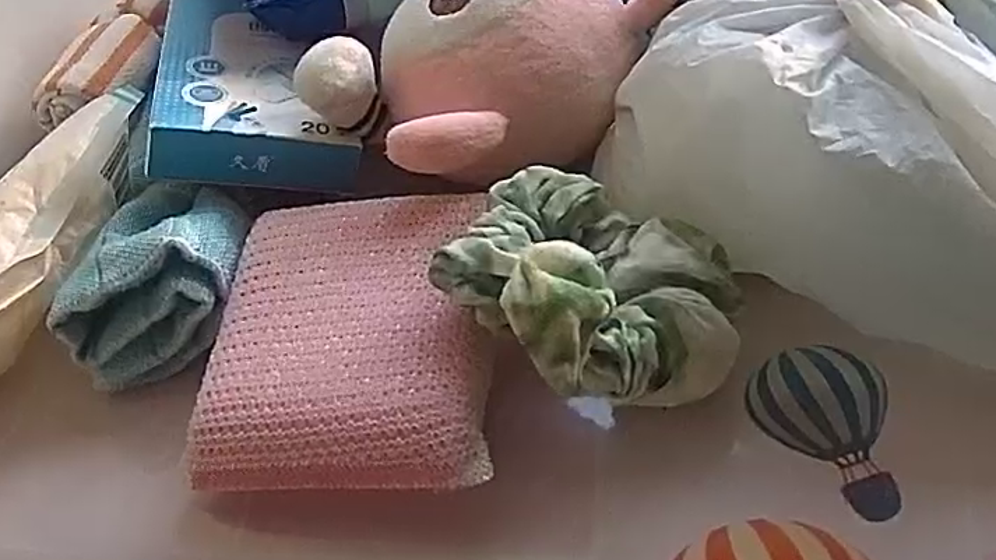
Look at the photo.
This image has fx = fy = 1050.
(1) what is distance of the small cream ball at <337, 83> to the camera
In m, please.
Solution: roughly 0.315 m
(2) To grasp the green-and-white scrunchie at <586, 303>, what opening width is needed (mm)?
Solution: roughly 85 mm
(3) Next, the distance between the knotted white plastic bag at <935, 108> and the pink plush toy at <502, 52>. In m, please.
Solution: roughly 0.129 m
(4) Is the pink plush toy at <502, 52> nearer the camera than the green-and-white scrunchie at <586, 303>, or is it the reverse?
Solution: the green-and-white scrunchie
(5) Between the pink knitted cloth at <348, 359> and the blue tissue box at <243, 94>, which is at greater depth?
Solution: the blue tissue box
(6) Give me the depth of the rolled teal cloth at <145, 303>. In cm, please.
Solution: roughly 30.5 cm
